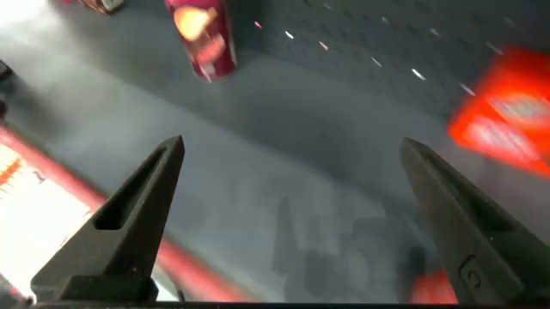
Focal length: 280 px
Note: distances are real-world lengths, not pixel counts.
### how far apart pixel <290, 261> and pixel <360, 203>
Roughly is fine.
about 95 millimeters

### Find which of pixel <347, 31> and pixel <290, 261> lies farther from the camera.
pixel <347, 31>

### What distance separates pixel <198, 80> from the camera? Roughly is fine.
about 418 millimeters

